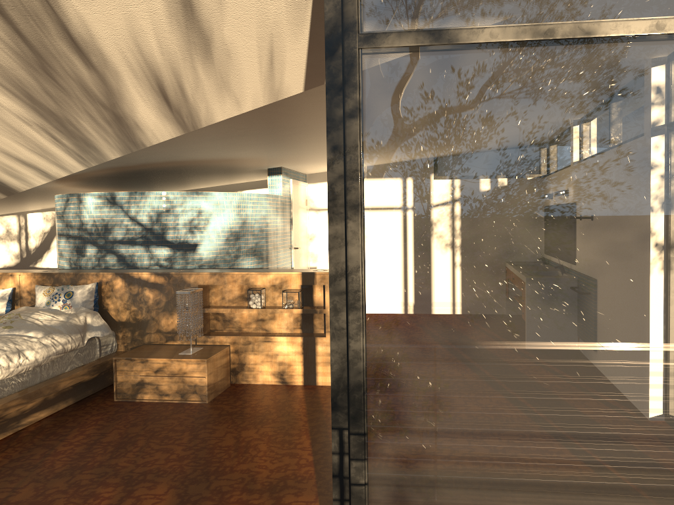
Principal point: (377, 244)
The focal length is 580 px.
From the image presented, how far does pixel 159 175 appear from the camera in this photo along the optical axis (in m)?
6.88

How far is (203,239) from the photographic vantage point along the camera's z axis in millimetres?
6175

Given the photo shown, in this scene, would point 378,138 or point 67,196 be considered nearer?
point 378,138

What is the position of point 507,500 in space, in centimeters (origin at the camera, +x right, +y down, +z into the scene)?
(43, 86, 194)

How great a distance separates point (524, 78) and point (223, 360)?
3.77m

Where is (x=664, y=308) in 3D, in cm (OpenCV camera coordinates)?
(91, 20, 185)

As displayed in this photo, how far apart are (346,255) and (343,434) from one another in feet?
2.08

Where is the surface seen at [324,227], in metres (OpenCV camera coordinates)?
(-0.79, -0.25, 8.74)

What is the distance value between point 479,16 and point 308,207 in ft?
23.0

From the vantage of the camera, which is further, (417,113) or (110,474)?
(110,474)

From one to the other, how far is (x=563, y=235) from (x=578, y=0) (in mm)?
746

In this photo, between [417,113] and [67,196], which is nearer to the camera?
[417,113]

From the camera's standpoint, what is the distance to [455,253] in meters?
1.92

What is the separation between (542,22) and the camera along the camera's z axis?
186 centimetres

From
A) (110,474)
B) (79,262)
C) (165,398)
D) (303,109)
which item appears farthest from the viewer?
(79,262)

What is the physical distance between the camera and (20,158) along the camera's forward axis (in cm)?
535

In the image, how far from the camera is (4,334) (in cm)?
428

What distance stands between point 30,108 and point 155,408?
2333mm

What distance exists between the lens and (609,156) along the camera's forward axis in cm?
185

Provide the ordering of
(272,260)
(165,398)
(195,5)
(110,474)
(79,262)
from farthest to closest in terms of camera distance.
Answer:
(272,260)
(79,262)
(165,398)
(110,474)
(195,5)

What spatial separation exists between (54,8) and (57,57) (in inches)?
23.2

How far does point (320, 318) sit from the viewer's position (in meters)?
5.18

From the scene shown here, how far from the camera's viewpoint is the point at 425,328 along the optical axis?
1943 mm
